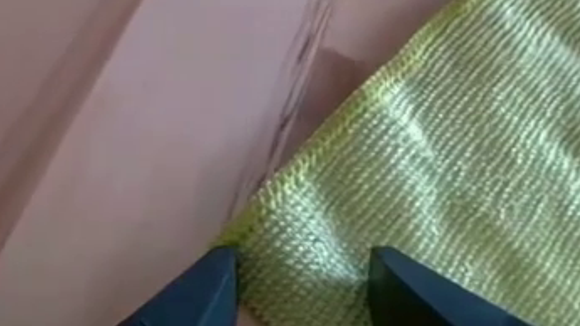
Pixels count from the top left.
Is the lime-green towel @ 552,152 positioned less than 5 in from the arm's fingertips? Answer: Yes
